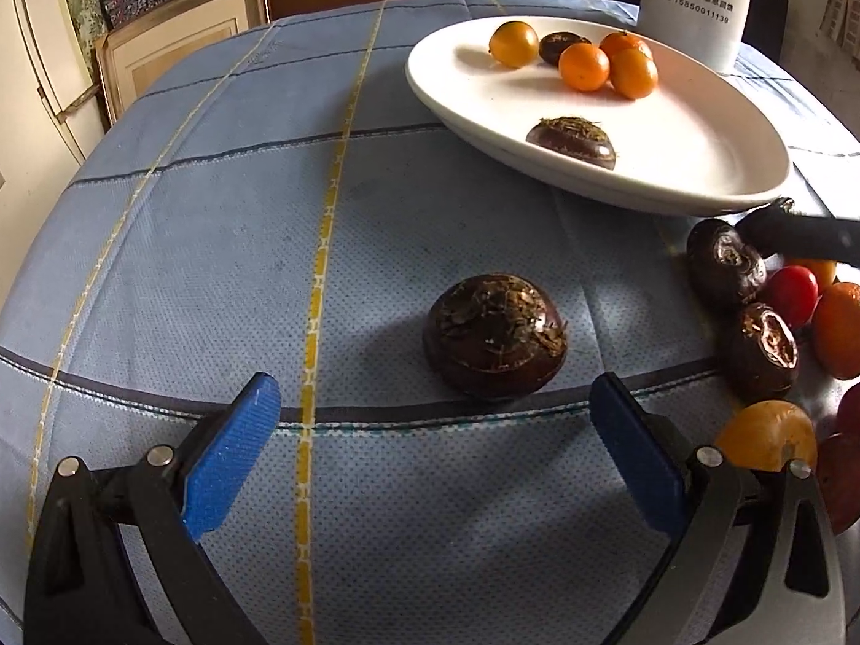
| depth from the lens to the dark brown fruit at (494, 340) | 10.6 centimeters |
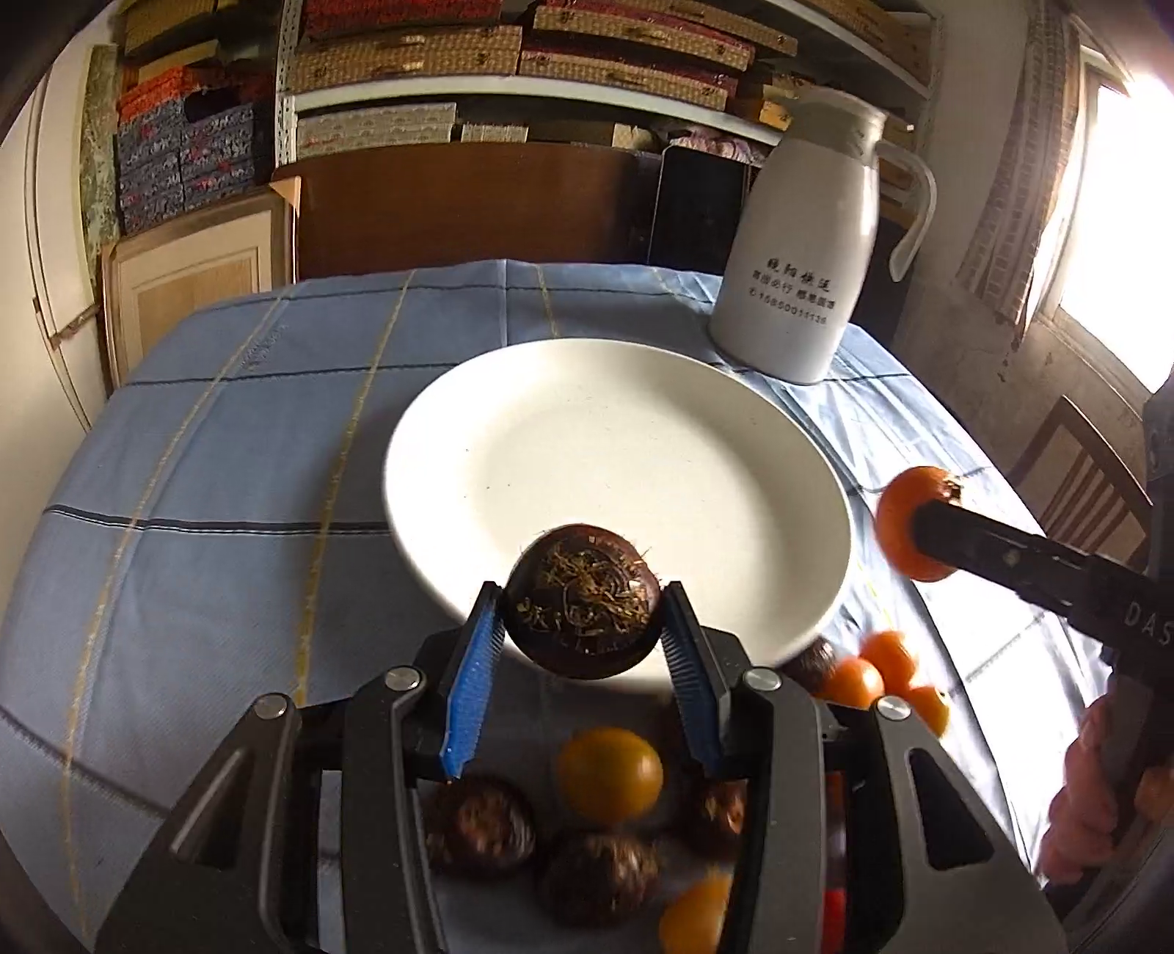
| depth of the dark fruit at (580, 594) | 10.6 centimeters |
